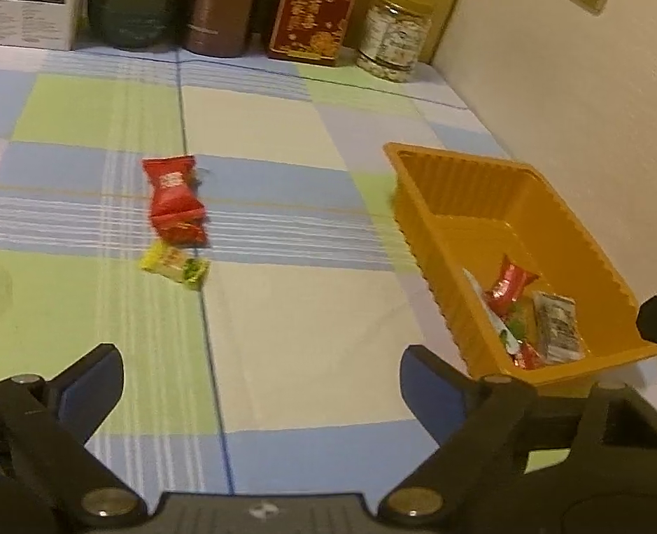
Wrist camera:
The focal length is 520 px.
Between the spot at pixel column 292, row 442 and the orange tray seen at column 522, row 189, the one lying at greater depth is the orange tray seen at column 522, row 189.
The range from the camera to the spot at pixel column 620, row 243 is 555 millimeters.
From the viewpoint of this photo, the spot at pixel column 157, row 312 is 356 millimeters away.
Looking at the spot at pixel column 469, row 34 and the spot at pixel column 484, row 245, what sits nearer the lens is the spot at pixel column 484, row 245.
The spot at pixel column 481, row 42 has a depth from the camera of 777 millimeters.
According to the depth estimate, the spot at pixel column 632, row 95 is 523 millimeters from the camera.
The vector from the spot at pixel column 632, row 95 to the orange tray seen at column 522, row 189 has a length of 186 millimeters.
